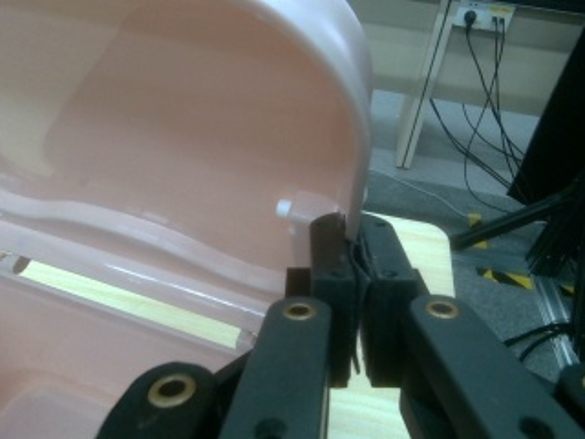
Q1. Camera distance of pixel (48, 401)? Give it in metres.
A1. Approx. 0.284 m.

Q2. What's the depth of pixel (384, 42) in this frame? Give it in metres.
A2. Approx. 1.346 m.

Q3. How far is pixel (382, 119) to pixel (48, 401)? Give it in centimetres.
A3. Approx. 183.4 cm.

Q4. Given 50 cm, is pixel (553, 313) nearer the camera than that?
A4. No.

